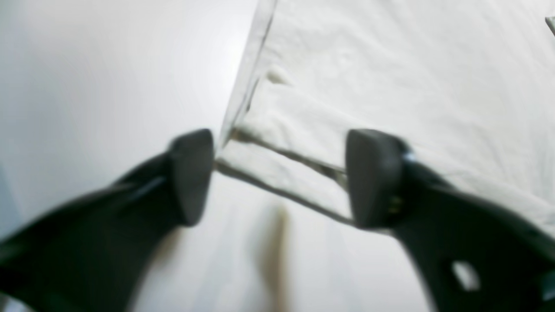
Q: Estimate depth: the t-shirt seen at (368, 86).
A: 20.9cm
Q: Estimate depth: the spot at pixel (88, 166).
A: 14.7cm
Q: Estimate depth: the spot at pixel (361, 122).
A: 20.2cm
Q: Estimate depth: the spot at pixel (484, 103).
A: 24.8cm
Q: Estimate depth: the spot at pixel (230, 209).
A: 16.8cm
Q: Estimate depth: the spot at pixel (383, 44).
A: 21.8cm
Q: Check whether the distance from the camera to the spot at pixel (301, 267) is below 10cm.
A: No
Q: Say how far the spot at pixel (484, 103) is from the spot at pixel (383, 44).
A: 13.4cm
